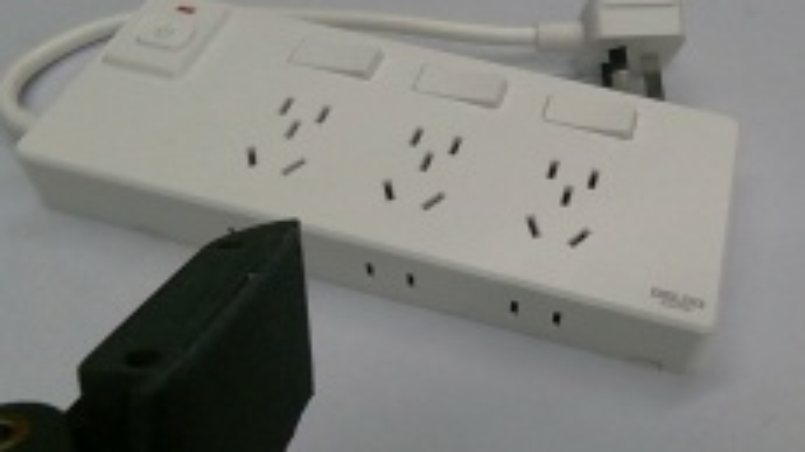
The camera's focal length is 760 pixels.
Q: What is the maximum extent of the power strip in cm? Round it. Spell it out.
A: twenty-one centimetres
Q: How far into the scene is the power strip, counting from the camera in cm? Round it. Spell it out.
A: twenty-three centimetres
